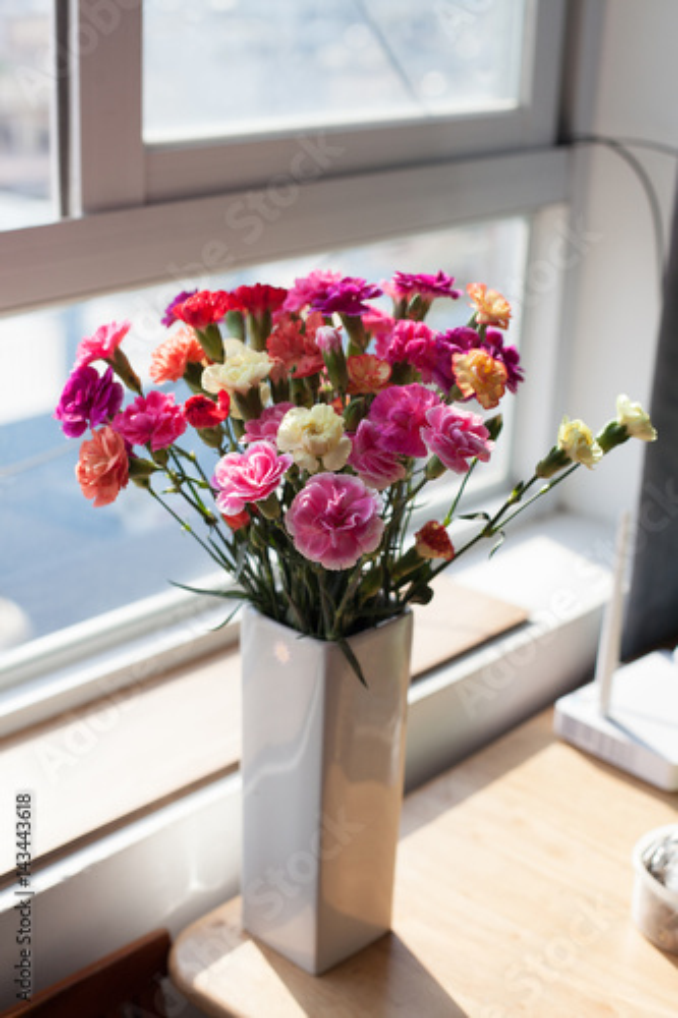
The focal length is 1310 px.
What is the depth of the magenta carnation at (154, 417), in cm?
95.8
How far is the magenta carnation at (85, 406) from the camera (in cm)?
94.9
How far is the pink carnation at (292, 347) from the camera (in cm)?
102.7
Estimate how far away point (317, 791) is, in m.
1.129
